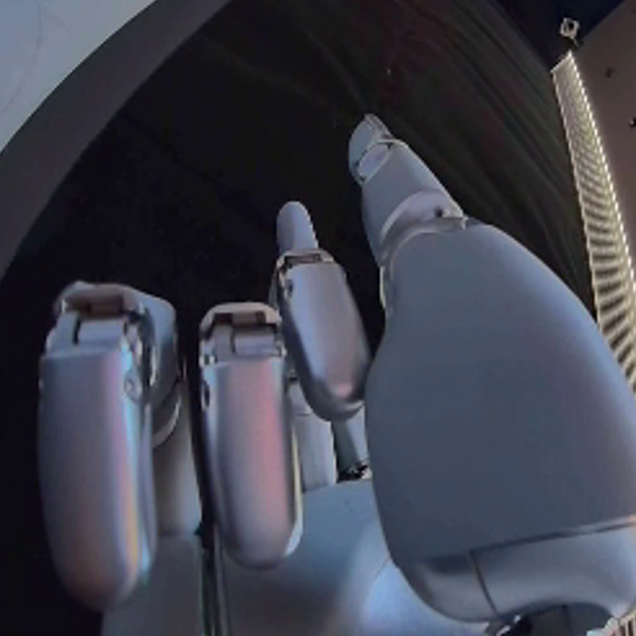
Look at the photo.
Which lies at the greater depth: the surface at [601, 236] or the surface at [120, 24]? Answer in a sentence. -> Of the surface at [601, 236] and the surface at [120, 24], the camera is farther from the surface at [601, 236].
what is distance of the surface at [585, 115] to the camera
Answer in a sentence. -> The camera is separated from the surface at [585, 115] by 5.8 ft.
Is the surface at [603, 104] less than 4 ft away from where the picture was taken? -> no
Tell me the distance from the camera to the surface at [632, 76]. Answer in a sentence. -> From the lens, the surface at [632, 76] is about 4.7 ft away.
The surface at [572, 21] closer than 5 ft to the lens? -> no
